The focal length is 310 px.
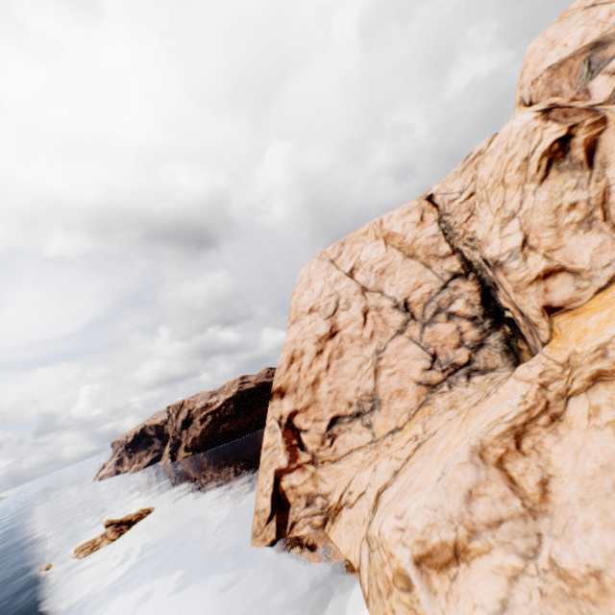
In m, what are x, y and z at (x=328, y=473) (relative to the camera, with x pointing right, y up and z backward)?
(1.97, -15.78, -29.27)

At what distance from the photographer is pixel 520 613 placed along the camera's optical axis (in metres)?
8.73

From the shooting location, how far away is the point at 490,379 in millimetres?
26406

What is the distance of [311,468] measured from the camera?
98.4 feet

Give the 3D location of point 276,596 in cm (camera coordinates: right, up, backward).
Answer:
(-193, -1781, -1897)

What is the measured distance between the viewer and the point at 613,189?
15219 mm

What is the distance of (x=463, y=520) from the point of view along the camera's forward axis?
1130 cm

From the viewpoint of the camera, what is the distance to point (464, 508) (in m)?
11.5

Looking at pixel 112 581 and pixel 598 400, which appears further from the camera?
pixel 112 581

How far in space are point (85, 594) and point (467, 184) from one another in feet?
175

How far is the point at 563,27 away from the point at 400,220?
28.0m

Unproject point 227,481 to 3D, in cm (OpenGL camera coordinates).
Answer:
(-1236, -2687, -4738)

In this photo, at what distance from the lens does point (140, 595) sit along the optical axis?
24906 mm

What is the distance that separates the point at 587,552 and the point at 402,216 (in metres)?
32.3

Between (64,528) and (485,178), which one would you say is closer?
(485,178)

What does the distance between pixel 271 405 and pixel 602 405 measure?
107 feet

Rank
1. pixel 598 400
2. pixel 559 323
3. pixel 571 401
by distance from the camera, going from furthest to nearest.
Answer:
pixel 559 323 → pixel 571 401 → pixel 598 400

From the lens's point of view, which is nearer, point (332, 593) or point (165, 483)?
point (332, 593)

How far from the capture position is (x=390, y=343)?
33.7 meters

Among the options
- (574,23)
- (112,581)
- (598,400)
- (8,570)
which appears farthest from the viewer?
(8,570)

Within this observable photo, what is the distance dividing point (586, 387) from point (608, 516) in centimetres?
487

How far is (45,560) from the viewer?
42.8 metres

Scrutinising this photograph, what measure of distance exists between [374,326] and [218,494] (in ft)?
105
